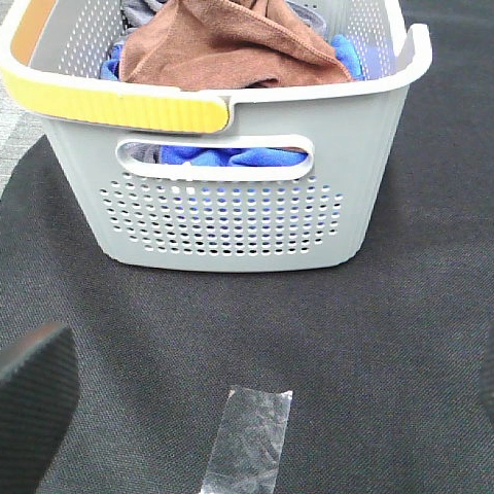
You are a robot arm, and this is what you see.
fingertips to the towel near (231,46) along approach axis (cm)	39.1
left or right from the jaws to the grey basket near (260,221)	left
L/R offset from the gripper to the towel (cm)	left 3.9
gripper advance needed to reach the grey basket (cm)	24.1
